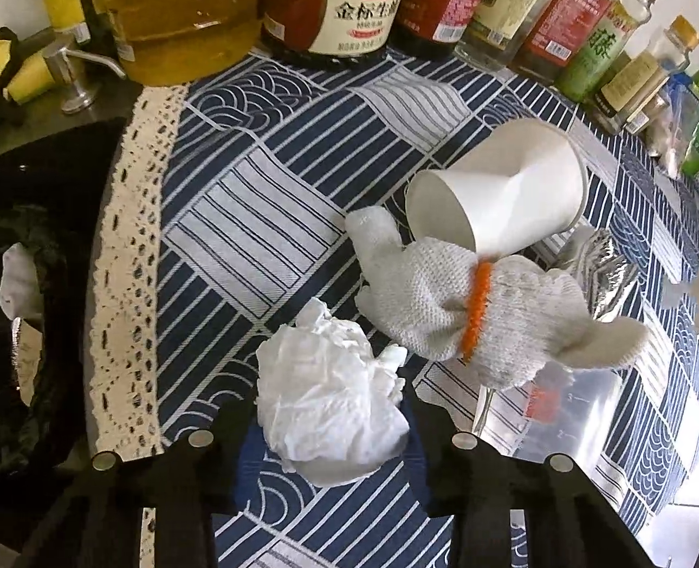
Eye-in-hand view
Prompt: Distance of the surface at (409, 363) from the lens?
A: 84 mm B: 158 mm
Response: B

Prompt: Range to the surface at (607, 288)?
A: 144 mm B: 1377 mm C: 305 mm D: 648 mm
Response: A

Prompt: Where along the depth axis is the surface at (134, 433), counting from the camera?
A: 120 mm B: 81 mm
Response: A

Prompt: Of the surface at (586, 323) and the surface at (499, 492), which sits deeper in the scene?
A: the surface at (499, 492) B: the surface at (586, 323)
Response: B

Prompt: Estimate depth: the surface at (146, 70).
A: 162 mm B: 44 mm C: 84 mm
Response: A

Prompt: Estimate depth: the surface at (183, 255).
A: 595 mm B: 301 mm C: 152 mm
Response: C

Prompt: Say how far the surface at (499, 492) is from the surface at (586, 323).
A: 152 mm B: 81 mm
Response: B

